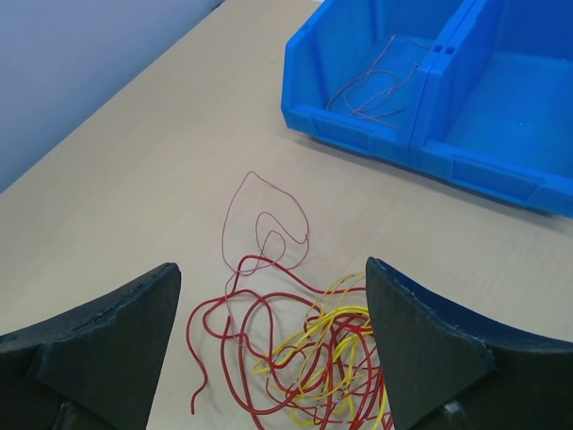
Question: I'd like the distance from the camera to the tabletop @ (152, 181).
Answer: The depth is 48.7 cm.

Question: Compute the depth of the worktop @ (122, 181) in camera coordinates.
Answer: It's 50.1 cm away.

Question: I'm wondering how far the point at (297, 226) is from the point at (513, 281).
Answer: That's roughly 20.4 cm.

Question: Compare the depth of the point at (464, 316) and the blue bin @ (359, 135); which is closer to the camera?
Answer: The point at (464, 316) is the nearer one.

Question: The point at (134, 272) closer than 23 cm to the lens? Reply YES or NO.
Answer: NO

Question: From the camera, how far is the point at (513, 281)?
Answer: That's 31.4 cm.

